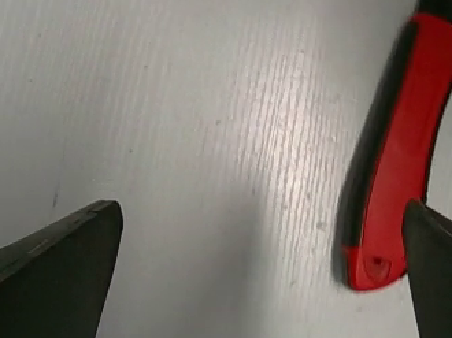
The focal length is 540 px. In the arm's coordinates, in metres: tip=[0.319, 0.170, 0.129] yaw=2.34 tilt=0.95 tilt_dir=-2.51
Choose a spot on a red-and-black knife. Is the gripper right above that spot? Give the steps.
Red-and-black knife: pixel (396, 147)
Where the gripper would land: (222, 200)
Offset right in the image ≈ 0.082 m
Offset up in the image ≈ 0.027 m
Image right, in the arm's axes = (cos(yaw), sin(yaw)) = (cos(2.34), sin(2.34)) = (-0.696, 0.718)
Image up, in the arm's axes = (-sin(yaw), cos(yaw)) = (-0.718, -0.696)
Move = offset right × image right + offset up × image up = 0.082 × (-0.696, 0.718) + 0.027 × (-0.718, -0.696) = (-0.076, 0.040) m
Target = tip + move = (0.319, 0.170) + (-0.076, 0.040) = (0.243, 0.210) m
Distance to move = √((-0.076)² + 0.040²) = 0.086 m
Lined up (within 0.02 m)? 0.086 ≥ 0.02, so no
